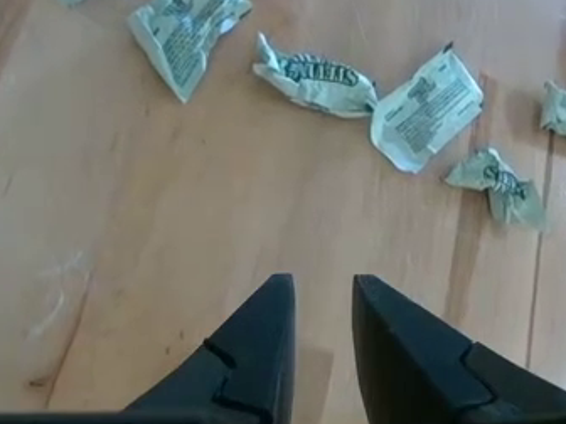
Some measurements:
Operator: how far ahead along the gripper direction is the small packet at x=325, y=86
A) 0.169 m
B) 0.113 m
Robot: B) 0.113 m
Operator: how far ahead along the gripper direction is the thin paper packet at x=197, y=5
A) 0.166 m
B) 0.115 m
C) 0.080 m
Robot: B) 0.115 m
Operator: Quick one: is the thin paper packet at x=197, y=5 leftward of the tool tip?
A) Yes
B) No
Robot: A) Yes
